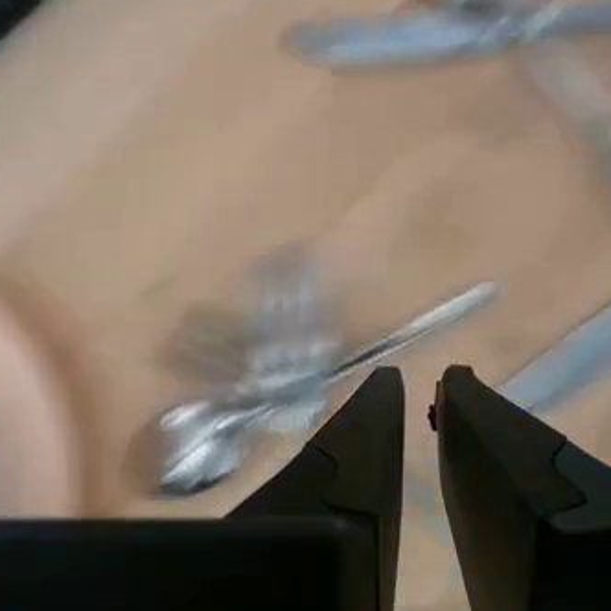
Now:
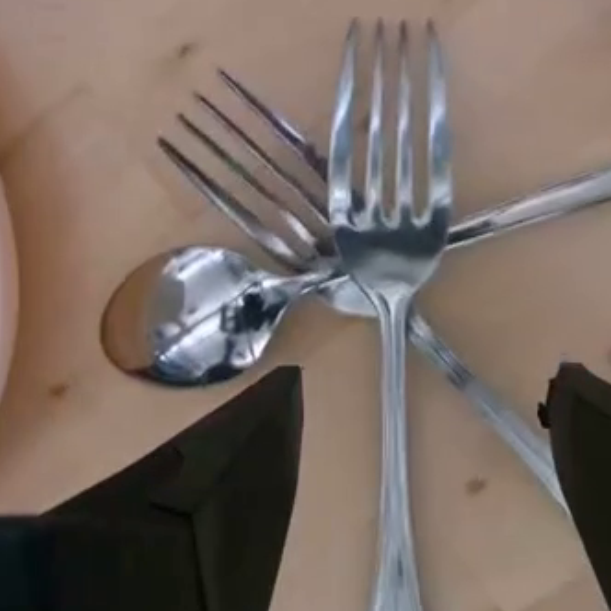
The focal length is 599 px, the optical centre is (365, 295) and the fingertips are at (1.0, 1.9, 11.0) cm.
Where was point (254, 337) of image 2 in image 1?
[223, 457]
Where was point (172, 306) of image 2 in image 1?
[168, 447]
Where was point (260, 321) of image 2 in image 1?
[226, 445]
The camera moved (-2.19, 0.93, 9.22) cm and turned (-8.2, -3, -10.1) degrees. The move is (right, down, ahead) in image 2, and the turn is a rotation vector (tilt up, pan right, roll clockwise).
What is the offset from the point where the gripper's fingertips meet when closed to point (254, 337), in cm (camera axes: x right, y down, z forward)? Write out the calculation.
In image 1: (223, 457)
Lens distortion: small, but there's too little parallax to triangulate reliably
Depth by eye: about 15.3 cm
Right of the camera = (x - centre x) * depth / focal length = (254 - 365) * 15.3 / 599 = -2.8 cm
Down from the camera = (y - centre y) * depth / focal length = (337 - 295) * 15.3 / 599 = 1.1 cm
From the fingertips = (right, down, depth) - fingertips = (-2.8, 1.1, 15.3) - (1.0, 1.9, 11.0) = (-3.8, -0.8, 4.3) cm
Between the fingers? no
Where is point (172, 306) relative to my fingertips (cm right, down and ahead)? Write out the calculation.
In image 1: (168, 447)
Lens distortion: small
Without the rotation = (168, 447) rotated by (8.2, 3, 10.1) degrees = (191, 325)
Parallax in x = 191 - 172 = 19 px
Pixels from centre = 191 - 365 = -174 px
Depth = (focal length * move right - pixels from centre * move ahead) / parallax = (599 * (-2.19) - (-174) * 9.22) / 19 = (-1311.81 - (-1604.28)) / 19 = 292.47 / 19 = 15.4 cm
Right of the camera = (x - centre x) * depth / focal length = (172 - 365) * 15.4 / 599 = -5.0 cm
Down from the camera = (y - centre y) * depth / focal length = (306 - 295) * 15.4 / 599 = 0.3 cm
From the fingertips = (right, down, depth) - fingertips = (-5.0, 0.3, 15.4) - (1.0, 1.9, 11.0) = (-6.0, -1.6, 4.4) cm
Between the fingers? no
